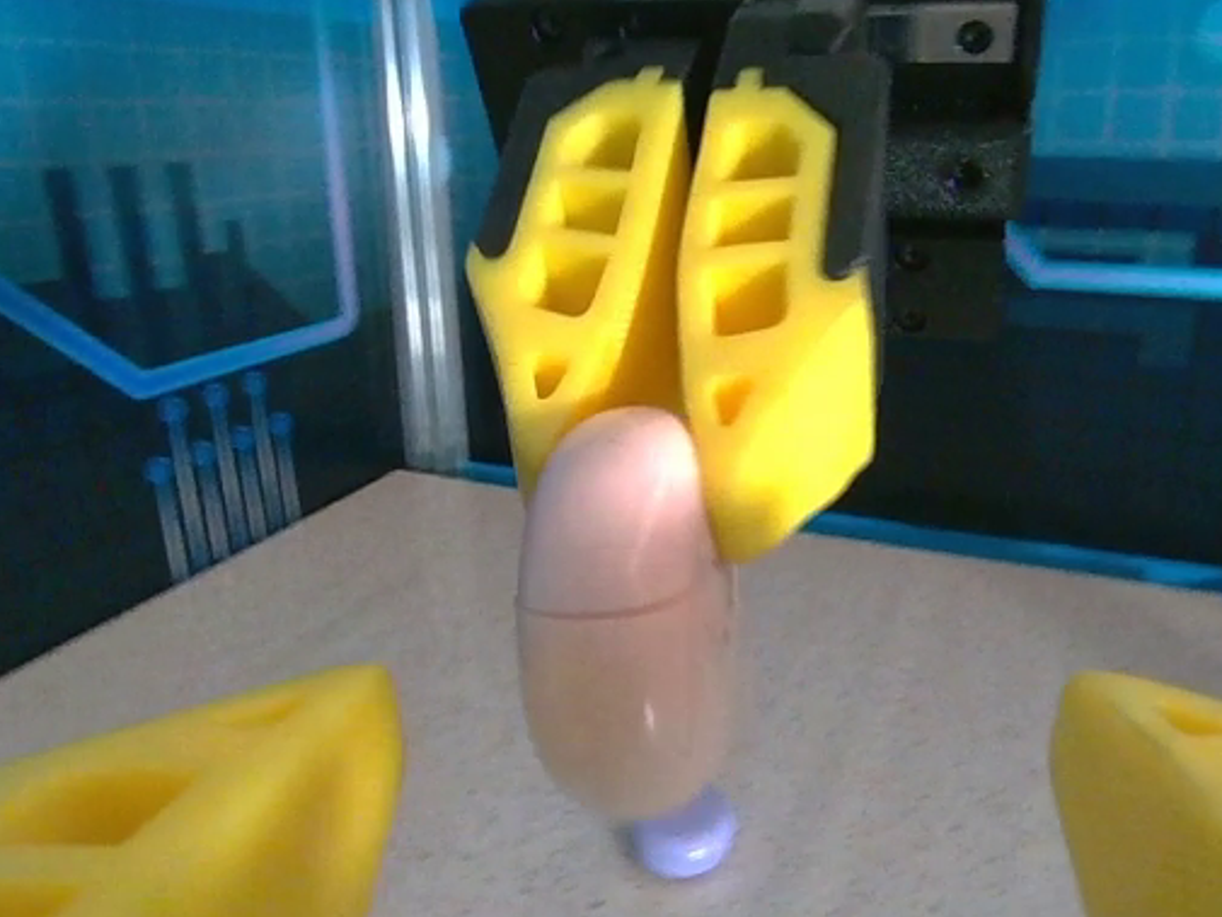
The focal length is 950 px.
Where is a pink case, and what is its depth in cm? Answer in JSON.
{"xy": [627, 642], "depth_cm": 9.9}
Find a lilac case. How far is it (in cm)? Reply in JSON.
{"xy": [681, 840], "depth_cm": 40.8}
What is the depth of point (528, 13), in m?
0.158
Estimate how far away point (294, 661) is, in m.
0.576
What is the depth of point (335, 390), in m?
0.813
